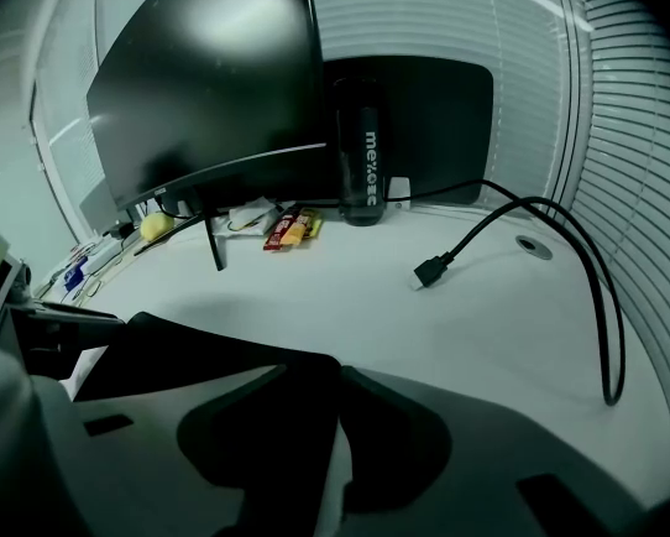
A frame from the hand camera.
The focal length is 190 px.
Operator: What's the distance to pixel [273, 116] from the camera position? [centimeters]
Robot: 14.9
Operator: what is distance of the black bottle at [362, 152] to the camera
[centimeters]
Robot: 21.8
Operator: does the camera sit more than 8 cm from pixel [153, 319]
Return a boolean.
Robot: True
